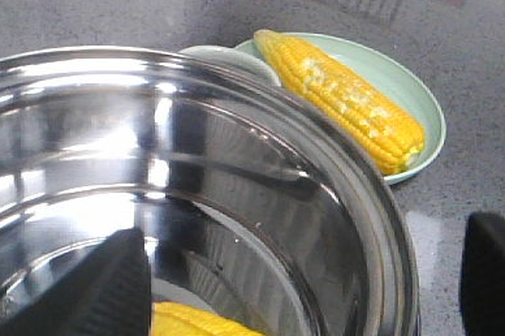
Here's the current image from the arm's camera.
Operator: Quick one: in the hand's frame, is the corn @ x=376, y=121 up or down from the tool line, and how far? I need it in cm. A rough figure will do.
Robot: Move the gripper 13cm down.
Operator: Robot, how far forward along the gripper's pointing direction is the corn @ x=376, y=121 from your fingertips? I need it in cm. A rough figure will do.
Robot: 35cm along the approach axis.
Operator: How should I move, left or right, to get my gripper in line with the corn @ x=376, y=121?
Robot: From what I can see, right.
